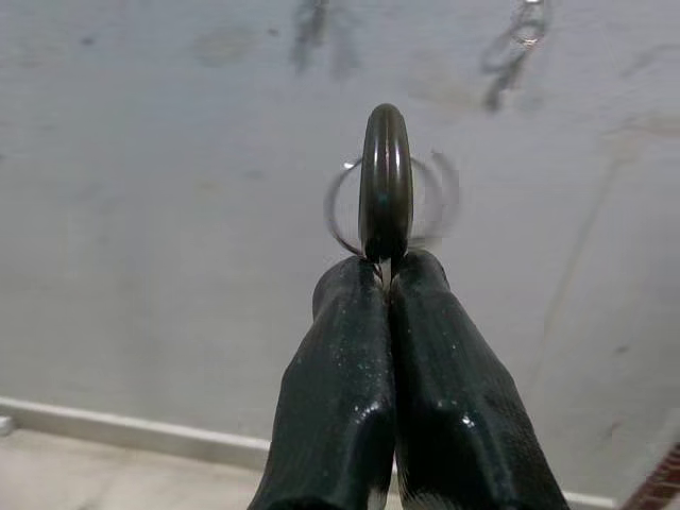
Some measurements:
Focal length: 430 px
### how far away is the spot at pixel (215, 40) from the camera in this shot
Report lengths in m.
I'd say 0.525 meters.

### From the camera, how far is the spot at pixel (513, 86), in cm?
50.7 centimeters or so.

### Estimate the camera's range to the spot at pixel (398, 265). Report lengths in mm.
91 millimeters from the camera.

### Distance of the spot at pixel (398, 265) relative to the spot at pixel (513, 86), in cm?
I get 49.9 centimeters.

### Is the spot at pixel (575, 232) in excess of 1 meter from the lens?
No.

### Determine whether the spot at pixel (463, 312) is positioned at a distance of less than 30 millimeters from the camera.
No.

